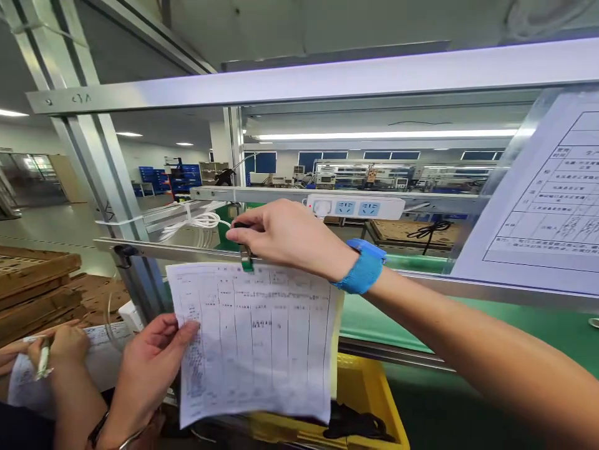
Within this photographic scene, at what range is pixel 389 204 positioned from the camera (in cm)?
36.5

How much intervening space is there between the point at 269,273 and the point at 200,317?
0.13 metres

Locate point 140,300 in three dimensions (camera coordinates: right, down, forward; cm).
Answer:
(-29.3, 18.3, 32.7)

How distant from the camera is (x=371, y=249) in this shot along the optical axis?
16.5cm

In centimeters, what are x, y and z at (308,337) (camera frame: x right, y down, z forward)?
(1.2, 20.1, 26.5)

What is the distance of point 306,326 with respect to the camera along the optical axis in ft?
0.85

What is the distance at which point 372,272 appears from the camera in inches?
5.59

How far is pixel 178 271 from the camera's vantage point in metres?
0.23

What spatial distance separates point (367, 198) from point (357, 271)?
0.27 metres

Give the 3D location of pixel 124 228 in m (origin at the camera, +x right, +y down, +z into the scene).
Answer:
(-0.262, 0.007, 0.264)

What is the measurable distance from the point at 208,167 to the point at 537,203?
5.03m

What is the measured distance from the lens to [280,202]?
0.18m

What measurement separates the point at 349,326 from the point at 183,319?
10.26 inches

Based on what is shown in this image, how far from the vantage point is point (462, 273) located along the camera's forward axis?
212 mm

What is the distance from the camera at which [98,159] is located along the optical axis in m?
0.21

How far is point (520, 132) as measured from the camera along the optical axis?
0.525 ft
